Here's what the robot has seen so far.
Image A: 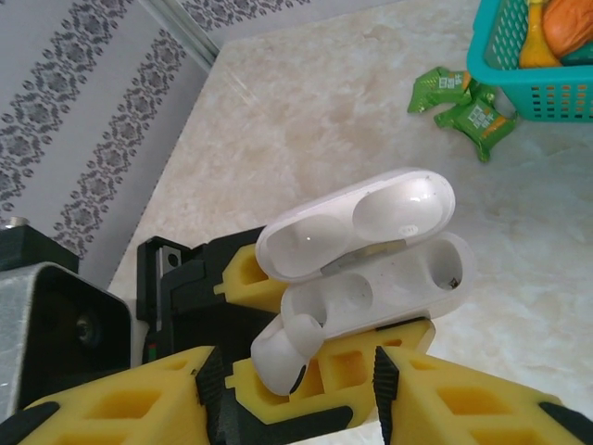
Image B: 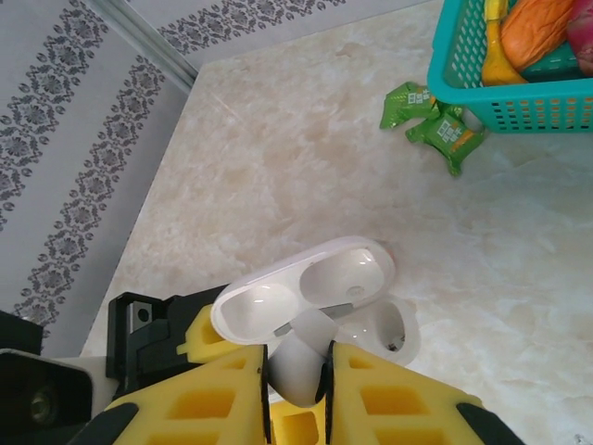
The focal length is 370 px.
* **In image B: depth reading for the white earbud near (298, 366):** 87 millimeters
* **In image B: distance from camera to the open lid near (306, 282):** 112 millimeters
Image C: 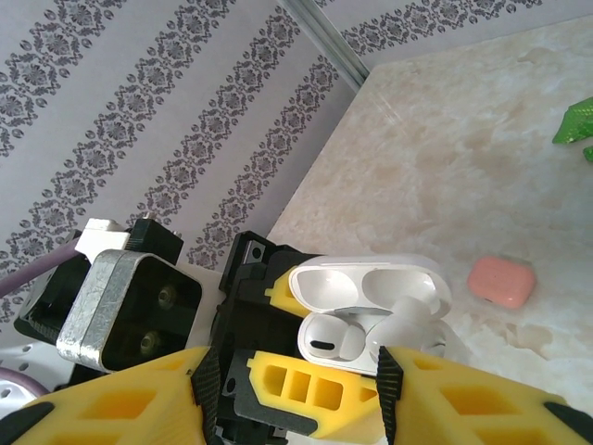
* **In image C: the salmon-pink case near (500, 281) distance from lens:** 357 millimeters
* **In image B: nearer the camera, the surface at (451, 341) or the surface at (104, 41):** the surface at (451, 341)
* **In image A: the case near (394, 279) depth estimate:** 109 millimeters
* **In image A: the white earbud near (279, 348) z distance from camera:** 99 millimeters
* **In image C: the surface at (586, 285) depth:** 323 millimeters
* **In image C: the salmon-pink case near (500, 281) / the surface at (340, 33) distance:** 640 millimeters
